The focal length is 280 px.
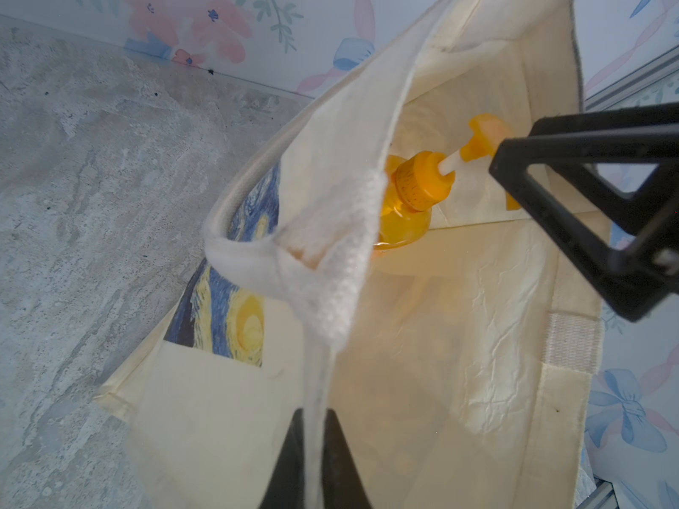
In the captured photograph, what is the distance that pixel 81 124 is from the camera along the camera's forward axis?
0.282 metres

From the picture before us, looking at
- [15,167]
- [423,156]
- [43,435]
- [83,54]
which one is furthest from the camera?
[83,54]

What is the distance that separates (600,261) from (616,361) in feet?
2.384

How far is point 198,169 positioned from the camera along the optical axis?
336mm

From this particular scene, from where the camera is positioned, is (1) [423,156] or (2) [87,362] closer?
(1) [423,156]

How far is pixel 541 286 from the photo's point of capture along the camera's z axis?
25.8cm

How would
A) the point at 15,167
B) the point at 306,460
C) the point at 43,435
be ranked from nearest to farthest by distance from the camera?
the point at 306,460, the point at 43,435, the point at 15,167

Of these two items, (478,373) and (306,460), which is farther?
(478,373)

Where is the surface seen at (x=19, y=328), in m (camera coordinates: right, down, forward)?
(-0.278, 0.060, 0.223)

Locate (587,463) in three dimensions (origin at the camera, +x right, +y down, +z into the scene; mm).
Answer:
(495, 394, 611)

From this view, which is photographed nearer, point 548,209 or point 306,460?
point 306,460

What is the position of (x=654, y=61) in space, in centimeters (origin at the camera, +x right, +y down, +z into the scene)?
(59.5, -34.4, 60.4)

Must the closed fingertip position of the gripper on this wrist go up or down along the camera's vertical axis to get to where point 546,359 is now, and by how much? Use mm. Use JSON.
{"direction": "down", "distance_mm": 26}

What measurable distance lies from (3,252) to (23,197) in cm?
5.1

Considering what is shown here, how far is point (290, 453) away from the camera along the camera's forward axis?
0.235ft

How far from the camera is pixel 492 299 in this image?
0.892 ft

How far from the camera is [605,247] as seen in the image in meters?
0.126

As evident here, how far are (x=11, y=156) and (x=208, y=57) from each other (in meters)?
0.249

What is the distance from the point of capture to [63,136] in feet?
0.889

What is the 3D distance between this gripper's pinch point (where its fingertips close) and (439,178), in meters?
0.145

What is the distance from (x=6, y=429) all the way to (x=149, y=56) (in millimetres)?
390

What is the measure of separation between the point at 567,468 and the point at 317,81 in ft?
1.659

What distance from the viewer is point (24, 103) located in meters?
0.260

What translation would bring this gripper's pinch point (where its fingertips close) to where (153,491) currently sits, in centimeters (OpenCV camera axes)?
(-16.2, 15.1, 14.9)

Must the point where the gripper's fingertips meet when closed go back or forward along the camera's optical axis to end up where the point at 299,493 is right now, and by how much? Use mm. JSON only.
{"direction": "back", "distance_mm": 33}

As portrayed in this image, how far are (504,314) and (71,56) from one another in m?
0.509

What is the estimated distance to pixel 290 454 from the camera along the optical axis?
7.1 cm
